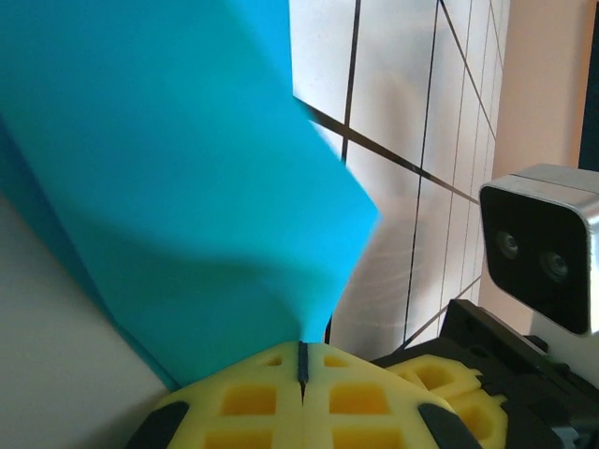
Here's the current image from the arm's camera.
I'd like the distance from the camera to the paper at (169, 169).
~62 millimetres
I'd like the distance from the camera to the spot at (387, 252).
~173 millimetres
I'd like the distance from the camera to the spot at (469, 236).
~400 millimetres
I'd like the distance from the camera to the spot at (372, 338).
~167 millimetres
I'd like the distance from the camera to the spot at (226, 270).
~74 millimetres
I'd like the distance from the camera to the spot at (524, 367).
~127 millimetres
Does the spot at (496, 105) sit beyond the 1000 millimetres mark from the camera? Reply YES or NO.
NO
what depth is the spot at (494, 109) at
~492 millimetres
